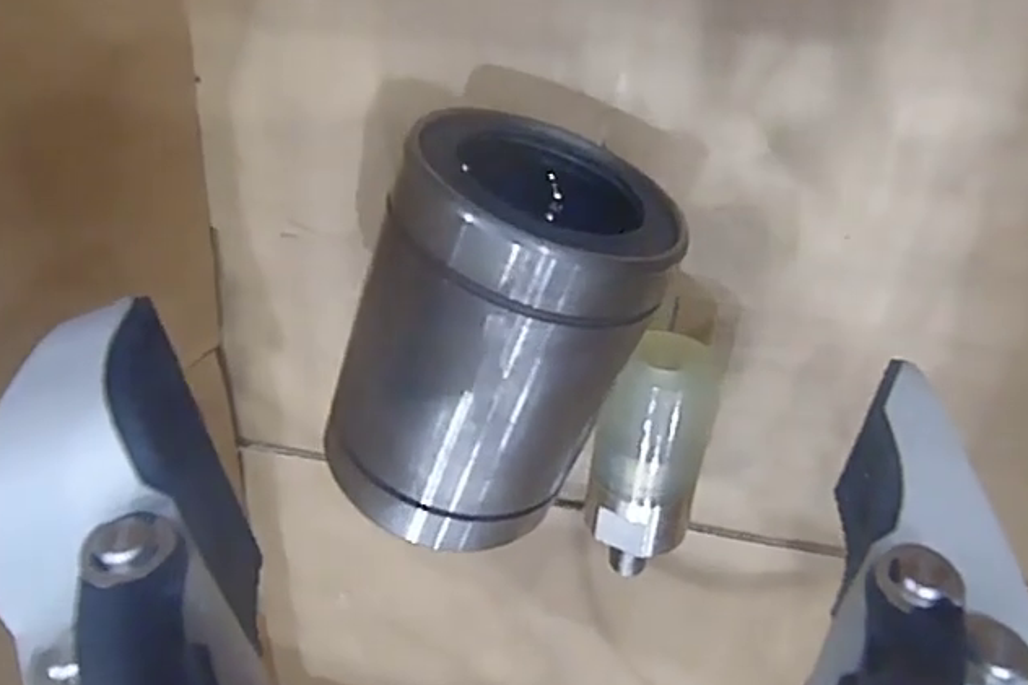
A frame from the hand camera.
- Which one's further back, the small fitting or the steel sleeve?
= small fitting
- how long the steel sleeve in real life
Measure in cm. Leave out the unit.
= 8.2
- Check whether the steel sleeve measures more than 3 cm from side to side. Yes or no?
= yes
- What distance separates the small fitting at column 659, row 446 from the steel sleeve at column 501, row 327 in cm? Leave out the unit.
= 6.0
